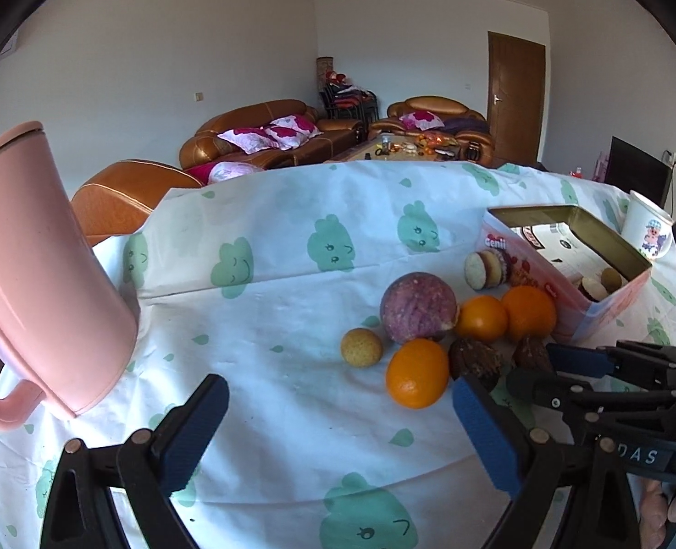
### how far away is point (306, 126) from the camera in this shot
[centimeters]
That's 277 centimetres.

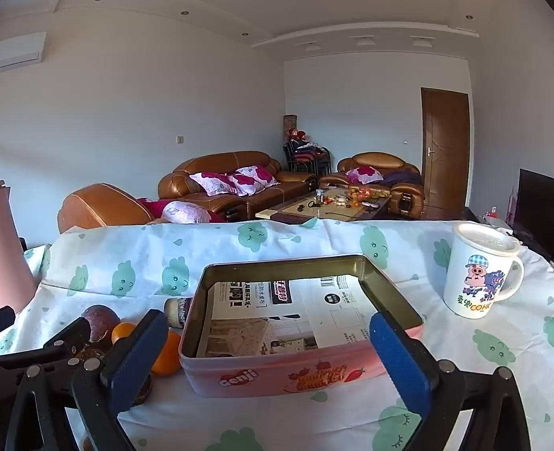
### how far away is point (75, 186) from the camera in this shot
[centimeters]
That's 169 centimetres.

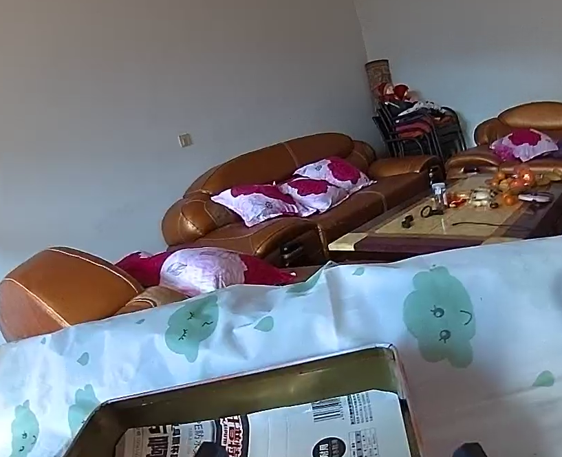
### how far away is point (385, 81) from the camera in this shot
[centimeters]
That's 441 centimetres.

